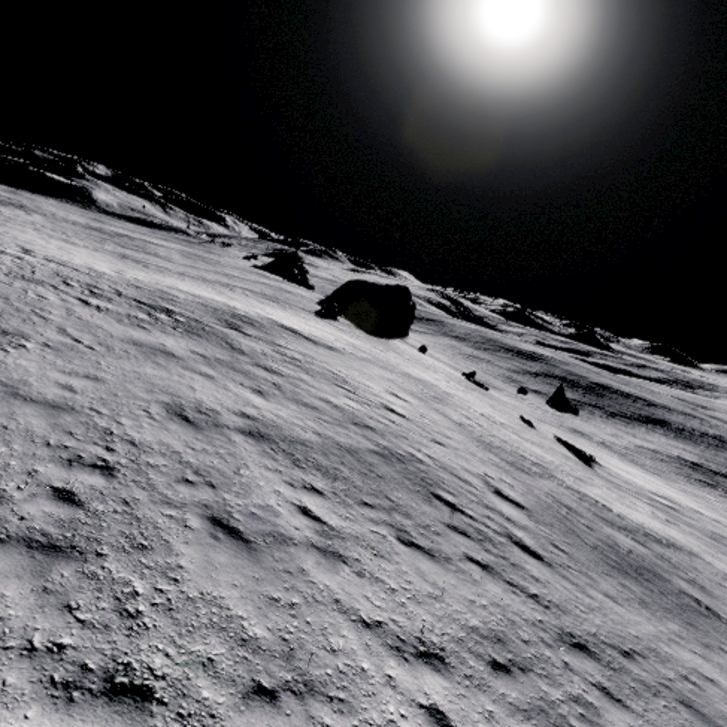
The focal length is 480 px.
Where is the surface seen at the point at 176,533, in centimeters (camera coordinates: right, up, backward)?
(-276, -252, -666)

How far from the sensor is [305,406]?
1507cm

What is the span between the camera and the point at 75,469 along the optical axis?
7.12m

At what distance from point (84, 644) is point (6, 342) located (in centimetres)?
938

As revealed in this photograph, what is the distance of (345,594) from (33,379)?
7804mm

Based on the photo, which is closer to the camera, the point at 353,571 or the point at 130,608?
the point at 130,608

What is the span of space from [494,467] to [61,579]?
1519cm

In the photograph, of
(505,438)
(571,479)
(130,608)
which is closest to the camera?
(130,608)

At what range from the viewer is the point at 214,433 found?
33.8 ft

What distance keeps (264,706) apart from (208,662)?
0.77 m

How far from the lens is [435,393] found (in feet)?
90.7

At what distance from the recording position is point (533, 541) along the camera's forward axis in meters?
13.0

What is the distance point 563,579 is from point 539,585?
4.56 ft

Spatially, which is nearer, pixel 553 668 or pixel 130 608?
pixel 130 608

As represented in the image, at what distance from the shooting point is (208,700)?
4451 mm

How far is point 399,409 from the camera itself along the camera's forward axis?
19.7 m

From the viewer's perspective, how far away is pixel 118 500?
6822 mm

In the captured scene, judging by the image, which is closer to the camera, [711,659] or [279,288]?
[711,659]

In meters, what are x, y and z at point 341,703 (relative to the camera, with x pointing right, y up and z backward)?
(-0.26, -3.83, -5.09)

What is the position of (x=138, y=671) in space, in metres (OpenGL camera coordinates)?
(-2.28, -3.12, -4.43)

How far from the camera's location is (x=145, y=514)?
678 centimetres

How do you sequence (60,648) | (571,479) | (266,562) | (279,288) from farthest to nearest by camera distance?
(279,288), (571,479), (266,562), (60,648)

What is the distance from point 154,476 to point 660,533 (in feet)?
66.9
